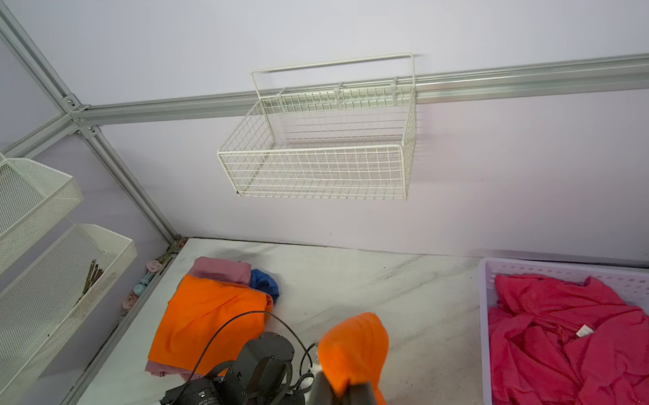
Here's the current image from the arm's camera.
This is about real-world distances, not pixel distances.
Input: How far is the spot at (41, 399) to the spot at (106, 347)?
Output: 13.4 centimetres
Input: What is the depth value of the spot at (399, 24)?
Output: 42.7 centimetres
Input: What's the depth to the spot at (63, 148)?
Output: 71.5 centimetres
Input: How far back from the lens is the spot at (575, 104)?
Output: 42.2 centimetres
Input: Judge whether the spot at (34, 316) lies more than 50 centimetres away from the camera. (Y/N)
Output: Y
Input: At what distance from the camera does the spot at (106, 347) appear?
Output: 76.5 centimetres
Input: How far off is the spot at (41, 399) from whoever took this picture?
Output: 67.8 centimetres
